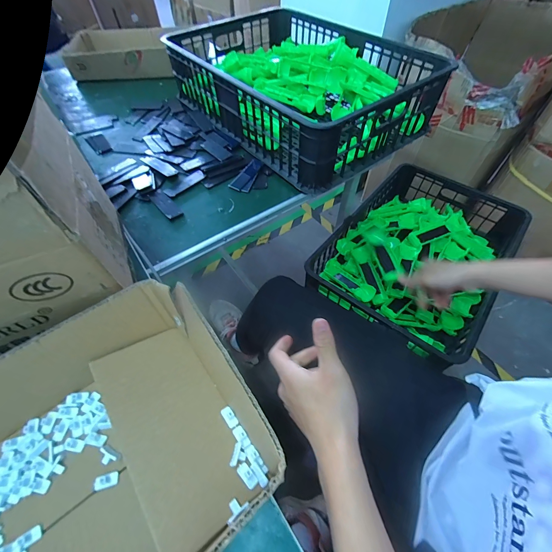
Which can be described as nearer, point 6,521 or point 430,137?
point 6,521

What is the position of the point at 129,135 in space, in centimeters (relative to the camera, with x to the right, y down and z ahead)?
(-37.0, -35.6, 69.9)

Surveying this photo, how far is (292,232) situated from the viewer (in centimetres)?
153.1

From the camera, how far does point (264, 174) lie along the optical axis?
0.583 meters

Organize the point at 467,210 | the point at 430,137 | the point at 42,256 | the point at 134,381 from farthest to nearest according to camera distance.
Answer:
the point at 430,137
the point at 467,210
the point at 134,381
the point at 42,256

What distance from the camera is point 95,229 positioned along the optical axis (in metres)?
0.290

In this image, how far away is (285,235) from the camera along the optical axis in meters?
1.526

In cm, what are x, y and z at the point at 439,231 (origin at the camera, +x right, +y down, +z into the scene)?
(46.5, -12.7, 78.4)

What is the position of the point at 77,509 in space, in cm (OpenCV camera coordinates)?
(-17.9, 21.0, 24.9)

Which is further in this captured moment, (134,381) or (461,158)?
(461,158)

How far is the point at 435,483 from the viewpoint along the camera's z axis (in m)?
0.335

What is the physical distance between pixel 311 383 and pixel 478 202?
94.4cm

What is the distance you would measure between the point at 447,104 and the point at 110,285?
1266 mm

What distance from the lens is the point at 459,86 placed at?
3.178 feet

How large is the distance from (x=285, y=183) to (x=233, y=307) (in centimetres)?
59.5

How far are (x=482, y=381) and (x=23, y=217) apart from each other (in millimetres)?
576

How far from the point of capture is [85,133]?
2.354 ft

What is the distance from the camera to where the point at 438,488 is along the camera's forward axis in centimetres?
33.0

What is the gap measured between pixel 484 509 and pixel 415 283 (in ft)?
1.159

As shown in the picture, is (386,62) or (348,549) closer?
(348,549)

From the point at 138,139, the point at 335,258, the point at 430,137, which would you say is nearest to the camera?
the point at 138,139

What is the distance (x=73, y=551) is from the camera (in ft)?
0.760

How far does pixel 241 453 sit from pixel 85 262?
0.753 feet
